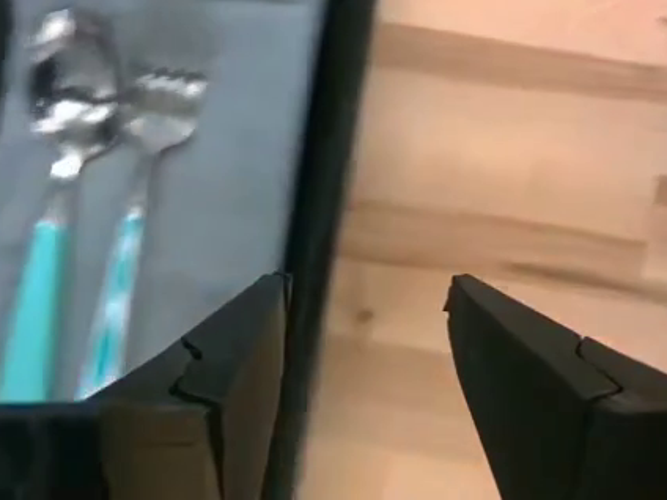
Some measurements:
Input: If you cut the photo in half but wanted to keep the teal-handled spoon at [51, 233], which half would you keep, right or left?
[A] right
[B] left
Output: [B]
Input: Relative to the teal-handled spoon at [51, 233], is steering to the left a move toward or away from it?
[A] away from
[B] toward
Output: [B]
